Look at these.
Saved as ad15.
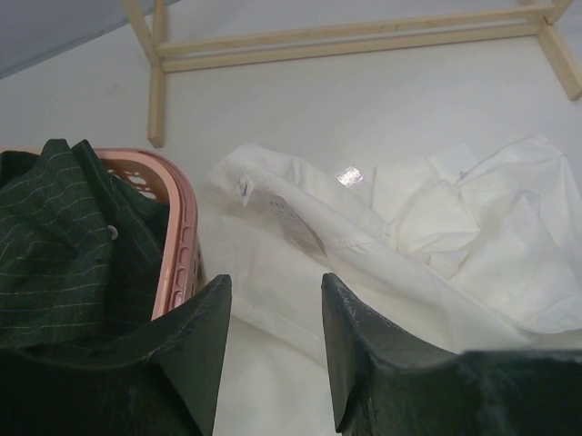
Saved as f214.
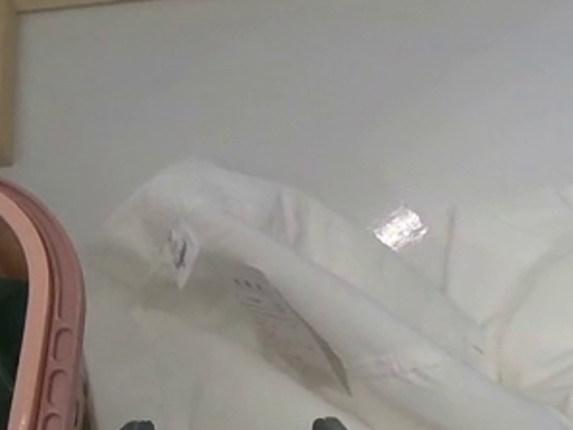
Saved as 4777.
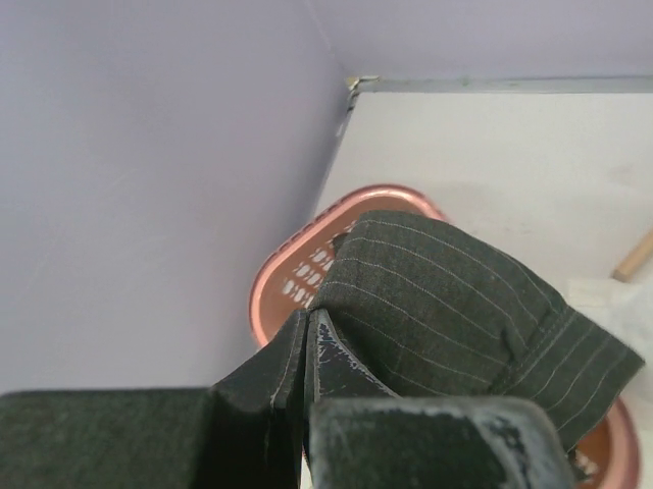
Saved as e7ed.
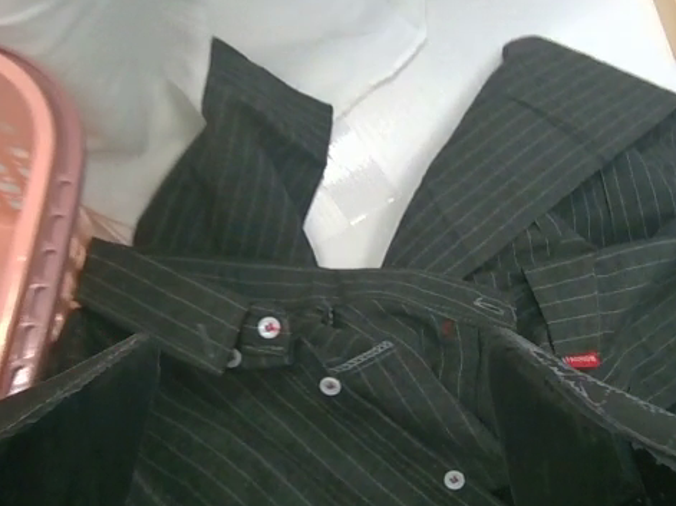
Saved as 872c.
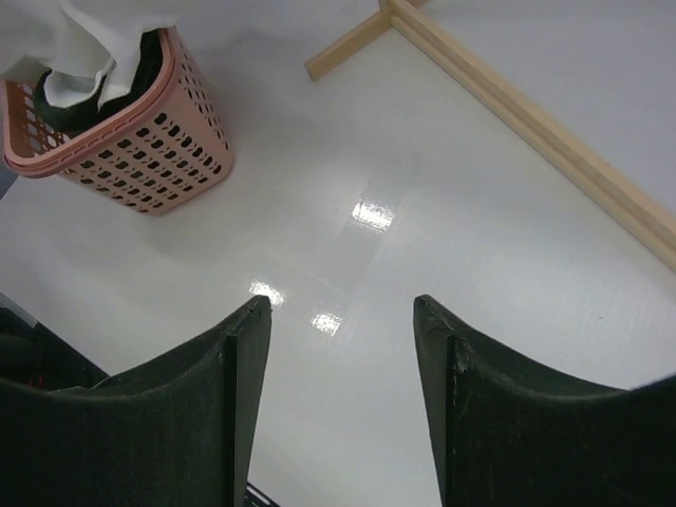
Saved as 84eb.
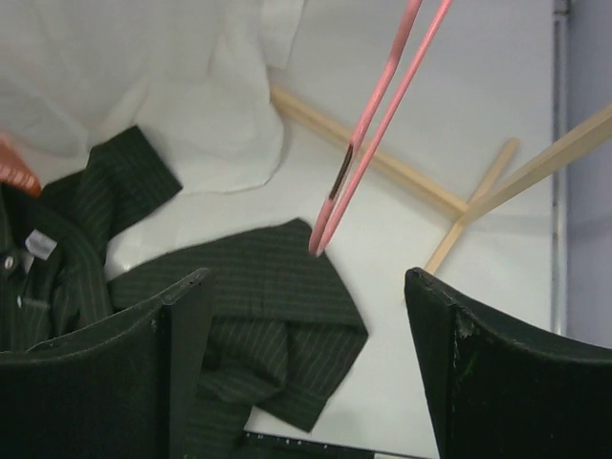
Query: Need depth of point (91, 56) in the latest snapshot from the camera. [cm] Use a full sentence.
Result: Point (91, 56) in the latest snapshot is at a depth of 40.9 centimeters.
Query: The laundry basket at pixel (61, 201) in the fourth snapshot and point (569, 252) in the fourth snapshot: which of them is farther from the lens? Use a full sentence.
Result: Of the laundry basket at pixel (61, 201) in the fourth snapshot and point (569, 252) in the fourth snapshot, the one farther from the camera is point (569, 252) in the fourth snapshot.
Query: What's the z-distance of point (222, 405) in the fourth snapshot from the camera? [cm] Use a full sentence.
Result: The photo places point (222, 405) in the fourth snapshot at a depth of 31.2 centimeters.
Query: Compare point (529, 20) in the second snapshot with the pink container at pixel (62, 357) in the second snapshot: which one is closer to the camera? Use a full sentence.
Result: Checking point (529, 20) in the second snapshot against the pink container at pixel (62, 357) in the second snapshot, the one with less depth is the pink container at pixel (62, 357) in the second snapshot.
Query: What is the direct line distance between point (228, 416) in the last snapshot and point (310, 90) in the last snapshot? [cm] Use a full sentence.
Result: The distance of point (228, 416) in the last snapshot from point (310, 90) in the last snapshot is about 46.7 centimeters.
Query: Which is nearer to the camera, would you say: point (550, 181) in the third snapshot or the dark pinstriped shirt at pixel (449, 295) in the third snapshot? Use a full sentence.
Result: Of point (550, 181) in the third snapshot and the dark pinstriped shirt at pixel (449, 295) in the third snapshot, the camera is closer to the dark pinstriped shirt at pixel (449, 295) in the third snapshot.
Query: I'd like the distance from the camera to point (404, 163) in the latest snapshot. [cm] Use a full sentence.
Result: Point (404, 163) in the latest snapshot sits 54.3 centimeters from the camera.
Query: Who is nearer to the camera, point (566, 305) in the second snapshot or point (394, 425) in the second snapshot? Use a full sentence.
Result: Comparing how far point (566, 305) in the second snapshot and point (394, 425) in the second snapshot are from the camera, the nearer is point (394, 425) in the second snapshot.
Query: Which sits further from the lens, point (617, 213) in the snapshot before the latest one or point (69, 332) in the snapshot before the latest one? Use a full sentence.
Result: Checking point (69, 332) in the snapshot before the latest one against point (617, 213) in the snapshot before the latest one, the farther from the camera turns out to be point (69, 332) in the snapshot before the latest one.
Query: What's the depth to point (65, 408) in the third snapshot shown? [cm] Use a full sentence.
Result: The range from the camera to point (65, 408) in the third snapshot shown is 3.2 centimeters.
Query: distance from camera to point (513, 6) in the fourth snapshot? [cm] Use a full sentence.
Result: Point (513, 6) in the fourth snapshot sits 52.1 centimeters from the camera.
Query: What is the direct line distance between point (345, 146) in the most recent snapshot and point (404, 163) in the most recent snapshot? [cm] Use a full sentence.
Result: Measured in 3D, the distance from point (345, 146) in the most recent snapshot to point (404, 163) in the most recent snapshot is 8.9 centimeters.
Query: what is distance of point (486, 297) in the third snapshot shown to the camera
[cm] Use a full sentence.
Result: The camera depth at point (486, 297) in the third snapshot shown is 17.0 centimeters.
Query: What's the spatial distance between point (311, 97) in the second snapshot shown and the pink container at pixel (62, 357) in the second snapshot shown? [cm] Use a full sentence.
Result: The segment joining point (311, 97) in the second snapshot shown and the pink container at pixel (62, 357) in the second snapshot shown has a length of 31.3 centimeters.
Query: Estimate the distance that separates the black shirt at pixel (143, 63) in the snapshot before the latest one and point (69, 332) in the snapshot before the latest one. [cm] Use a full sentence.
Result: From the black shirt at pixel (143, 63) in the snapshot before the latest one to point (69, 332) in the snapshot before the latest one it is 35.1 centimeters.
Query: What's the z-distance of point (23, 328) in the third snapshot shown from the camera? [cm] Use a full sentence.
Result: The photo places point (23, 328) in the third snapshot shown at a depth of 32.3 centimeters.
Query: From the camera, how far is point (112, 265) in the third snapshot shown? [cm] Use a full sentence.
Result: The camera is separated from point (112, 265) in the third snapshot shown by 38.0 centimeters.
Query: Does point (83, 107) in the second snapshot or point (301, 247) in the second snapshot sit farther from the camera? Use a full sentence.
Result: For point (83, 107) in the second snapshot versus point (301, 247) in the second snapshot, the deeper object is point (83, 107) in the second snapshot.
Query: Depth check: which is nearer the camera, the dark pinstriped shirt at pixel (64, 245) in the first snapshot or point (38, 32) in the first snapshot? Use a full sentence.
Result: In the comparison between the dark pinstriped shirt at pixel (64, 245) in the first snapshot and point (38, 32) in the first snapshot, the closer to the camera is the dark pinstriped shirt at pixel (64, 245) in the first snapshot.
